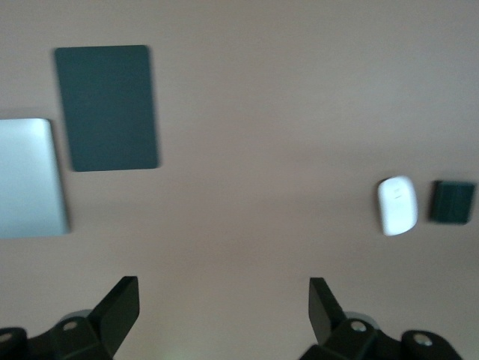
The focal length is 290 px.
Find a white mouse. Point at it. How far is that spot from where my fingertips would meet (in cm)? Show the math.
Where the fingertips would meet: at (223, 293), depth: about 16.4 cm
White mouse: at (397, 194), depth: about 53.1 cm
Ahead = object depth - fingertip depth = 53.1 - 16.4 = 36.7 cm
Right of the fingertips: about 29.6 cm
Down from the fingertips: about -4.1 cm
Distance = sqrt(ahead^2 + right^2 + down^2) = sqrt(36.7^2 + 29.6^2 + (-4.1)^2) = 47.3 cm
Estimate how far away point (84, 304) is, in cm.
57.3
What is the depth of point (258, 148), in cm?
52.5
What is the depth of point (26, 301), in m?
0.57
